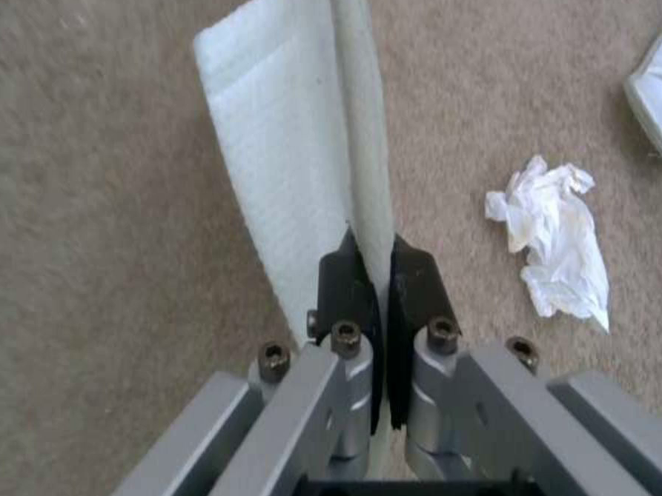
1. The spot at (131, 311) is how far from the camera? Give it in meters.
0.172 meters
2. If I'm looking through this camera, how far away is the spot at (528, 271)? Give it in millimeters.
256 millimeters
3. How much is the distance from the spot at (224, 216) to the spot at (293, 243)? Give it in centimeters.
6.3 centimeters
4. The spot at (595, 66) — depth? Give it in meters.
0.388 meters
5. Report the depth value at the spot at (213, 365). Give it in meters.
0.179 meters
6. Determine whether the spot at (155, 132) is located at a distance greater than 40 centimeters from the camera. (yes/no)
No
